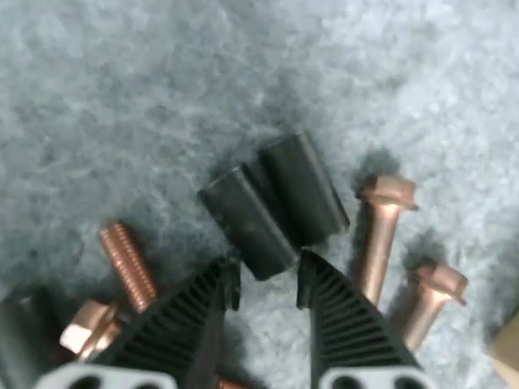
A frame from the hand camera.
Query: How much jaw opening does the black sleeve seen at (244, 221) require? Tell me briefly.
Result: About 1.6 cm across.
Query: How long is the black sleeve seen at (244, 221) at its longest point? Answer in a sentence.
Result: I'd put the black sleeve seen at (244, 221) at 3.3 cm.
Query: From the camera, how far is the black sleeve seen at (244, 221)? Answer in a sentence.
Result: That's 10.3 cm.
